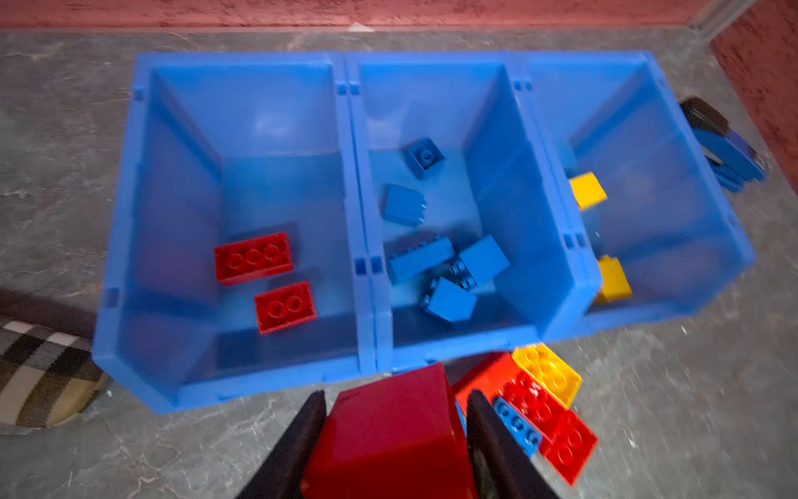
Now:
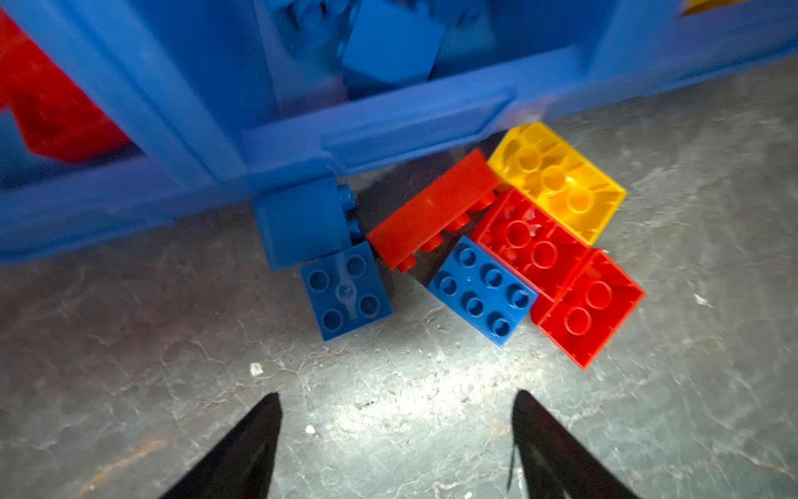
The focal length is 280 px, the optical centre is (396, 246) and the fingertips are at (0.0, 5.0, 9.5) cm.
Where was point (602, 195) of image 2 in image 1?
[571, 378]
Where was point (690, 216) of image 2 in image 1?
[618, 389]
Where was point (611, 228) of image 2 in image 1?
[577, 393]
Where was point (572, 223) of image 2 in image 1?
[556, 393]
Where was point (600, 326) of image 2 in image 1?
[577, 459]
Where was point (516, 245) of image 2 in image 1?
[528, 404]
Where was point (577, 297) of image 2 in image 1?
[563, 440]
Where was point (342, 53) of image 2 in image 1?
[430, 302]
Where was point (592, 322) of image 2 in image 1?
[573, 456]
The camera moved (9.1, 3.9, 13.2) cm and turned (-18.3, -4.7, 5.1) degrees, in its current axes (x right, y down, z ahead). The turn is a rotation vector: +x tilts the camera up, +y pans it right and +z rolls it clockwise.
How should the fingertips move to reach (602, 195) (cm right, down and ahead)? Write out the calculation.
Match in image 1: (571, 378)
Lens distortion: small, but non-square pixels can throw off triangulation
Depth by eye ~ 14.0 cm
Right of the camera ~ 10.4 cm
Down from the camera ~ -2.4 cm
Offset = (right, down, depth) - fingertips = (10.4, -2.4, 14.0) - (0.0, 5.0, 9.5) = (10.4, -7.4, 4.5) cm
Between the fingers? no
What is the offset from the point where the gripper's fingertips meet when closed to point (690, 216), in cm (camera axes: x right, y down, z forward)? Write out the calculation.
Match in image 1: (618, 389)
Lens distortion: small, but non-square pixels can throw off triangulation
Depth by eye ~ 16.3 cm
Right of the camera ~ 17.2 cm
Down from the camera ~ -1.6 cm
Offset = (right, down, depth) - fingertips = (17.2, -1.6, 16.3) - (0.0, 5.0, 9.5) = (17.2, -6.6, 6.8) cm
Between the fingers? no
